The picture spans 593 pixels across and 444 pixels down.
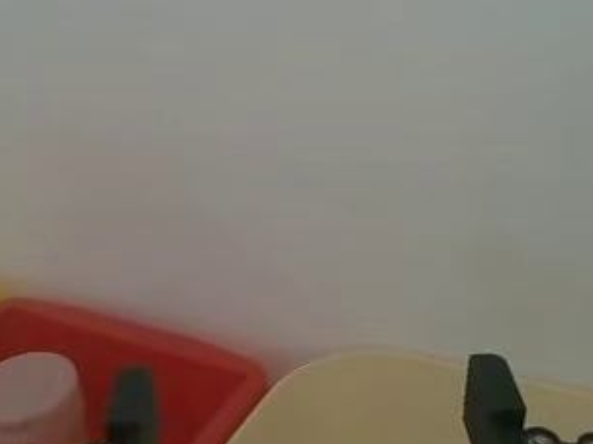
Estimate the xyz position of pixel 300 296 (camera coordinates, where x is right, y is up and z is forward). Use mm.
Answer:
(2, -38, 400)

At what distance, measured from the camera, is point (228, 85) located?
0.357m

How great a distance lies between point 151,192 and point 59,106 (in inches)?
2.63

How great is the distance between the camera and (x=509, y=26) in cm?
29.3

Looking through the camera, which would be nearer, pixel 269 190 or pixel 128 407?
pixel 128 407

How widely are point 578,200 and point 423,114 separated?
72 millimetres

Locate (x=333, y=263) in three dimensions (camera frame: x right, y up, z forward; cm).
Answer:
(1.8, -2.0, 38.1)

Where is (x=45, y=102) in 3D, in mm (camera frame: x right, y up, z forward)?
(-134, 64, 408)

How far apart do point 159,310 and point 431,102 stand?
0.694 ft

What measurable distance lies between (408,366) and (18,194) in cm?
24.6

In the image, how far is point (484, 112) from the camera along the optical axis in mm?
313

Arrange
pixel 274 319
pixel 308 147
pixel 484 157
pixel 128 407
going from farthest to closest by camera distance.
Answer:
pixel 274 319 > pixel 308 147 > pixel 484 157 > pixel 128 407

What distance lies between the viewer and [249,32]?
33.9 cm

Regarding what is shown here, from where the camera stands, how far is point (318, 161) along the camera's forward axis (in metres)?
0.356

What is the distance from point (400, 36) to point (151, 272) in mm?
205

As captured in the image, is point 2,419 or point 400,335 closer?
point 2,419

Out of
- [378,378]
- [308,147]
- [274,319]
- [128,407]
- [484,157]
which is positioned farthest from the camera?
[274,319]

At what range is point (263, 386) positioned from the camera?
14.70 inches

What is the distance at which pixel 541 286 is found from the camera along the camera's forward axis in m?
0.339

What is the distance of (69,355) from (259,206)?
0.147 metres

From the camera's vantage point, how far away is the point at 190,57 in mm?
357

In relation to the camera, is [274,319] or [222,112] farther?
[274,319]

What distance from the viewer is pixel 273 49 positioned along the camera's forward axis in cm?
33.8
